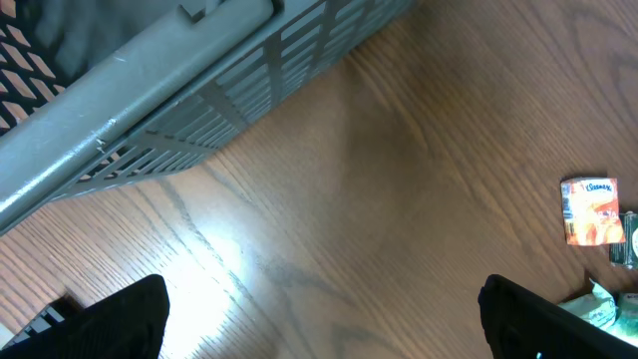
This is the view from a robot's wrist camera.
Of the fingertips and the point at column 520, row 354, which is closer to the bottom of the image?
the point at column 520, row 354
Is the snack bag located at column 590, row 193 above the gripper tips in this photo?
yes
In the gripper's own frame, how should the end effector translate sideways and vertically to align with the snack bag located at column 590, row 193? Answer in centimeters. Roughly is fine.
right by 30 centimeters; down by 10 centimeters
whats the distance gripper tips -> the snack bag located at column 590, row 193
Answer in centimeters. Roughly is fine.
39 centimeters
